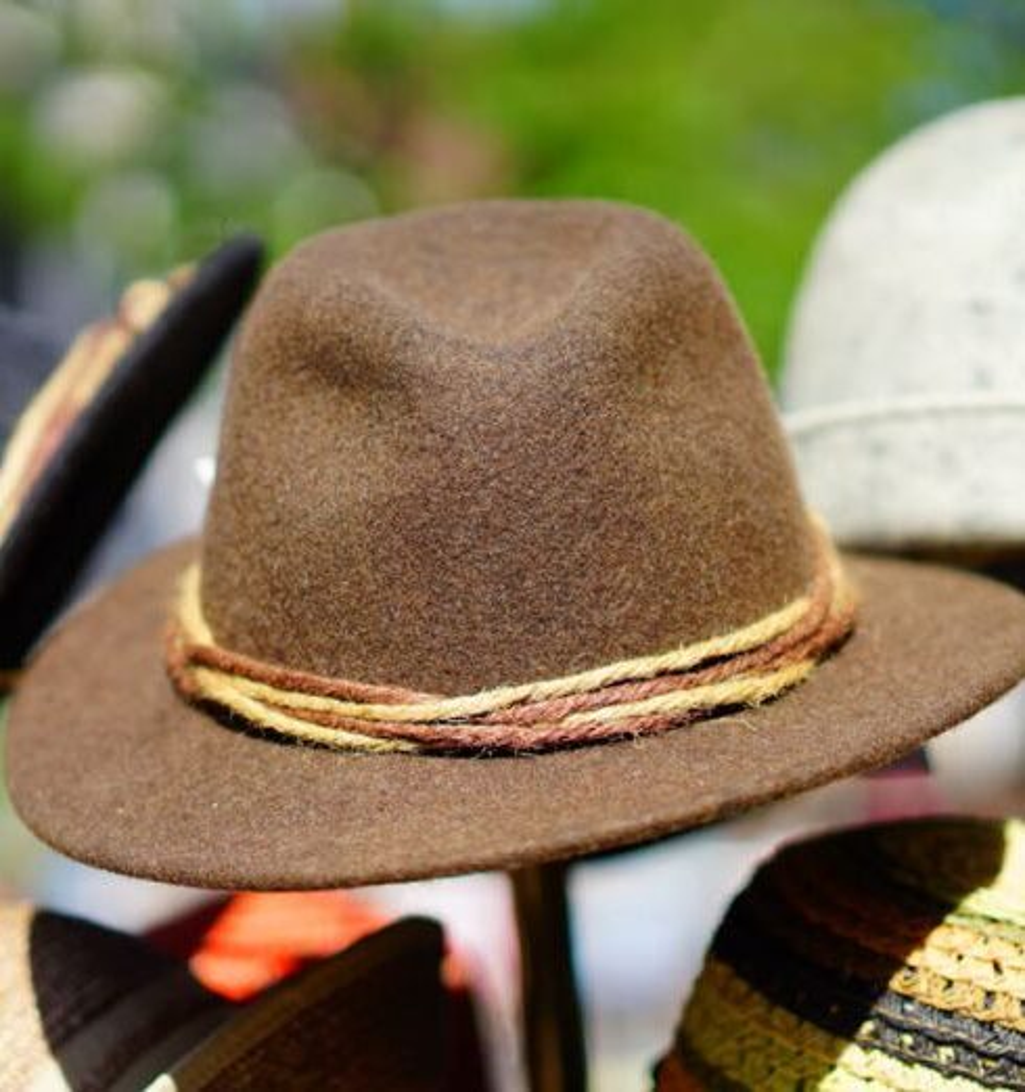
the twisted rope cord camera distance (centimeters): 62.8
